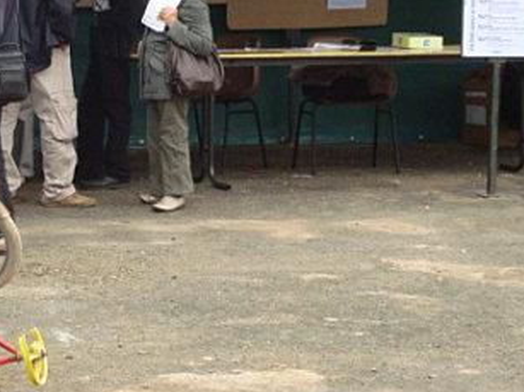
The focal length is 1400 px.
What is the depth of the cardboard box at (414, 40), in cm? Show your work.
Edges: (392, 40), (444, 42)
Real span ≈ 37.1 cm
Span in pixels = sqrt((444 - 392)^2 + (42 - 40)^2) = 52 px
Distance = focal length * real span / span in pixels = 1400 * 37.1 / 52 = 998.8 cm
